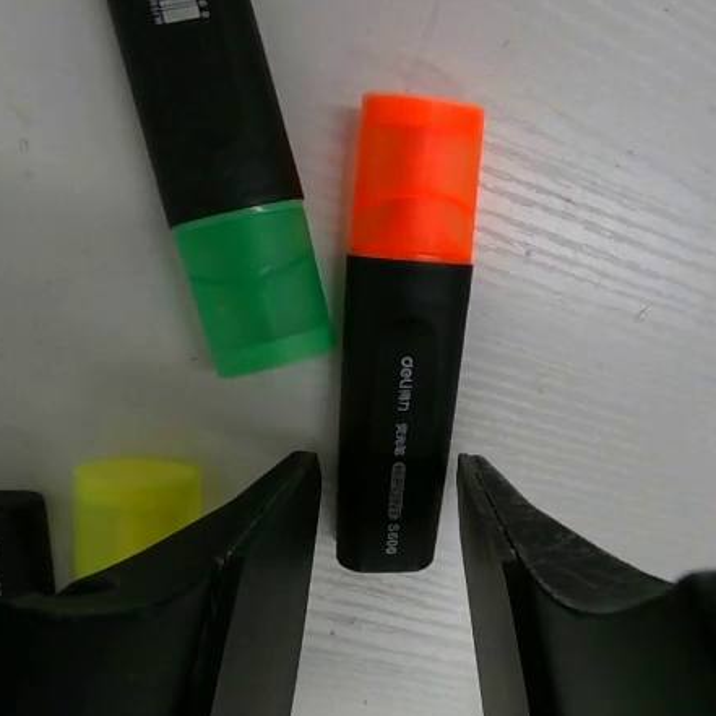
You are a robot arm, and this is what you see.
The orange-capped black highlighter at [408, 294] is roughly 26 millimetres across.
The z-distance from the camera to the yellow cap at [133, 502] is 133 millimetres.
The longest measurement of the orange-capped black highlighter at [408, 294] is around 104 millimetres.
